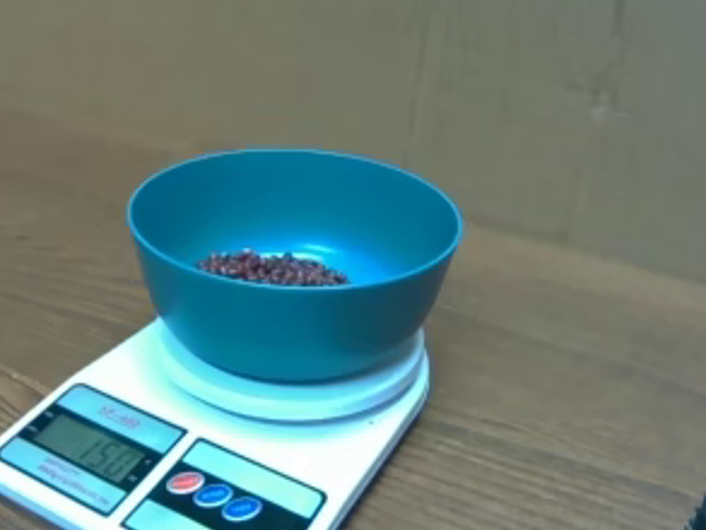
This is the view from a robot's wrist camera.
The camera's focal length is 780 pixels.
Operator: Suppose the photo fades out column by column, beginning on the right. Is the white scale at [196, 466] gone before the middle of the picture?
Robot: No
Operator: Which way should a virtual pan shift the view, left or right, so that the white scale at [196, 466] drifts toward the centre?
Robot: Left
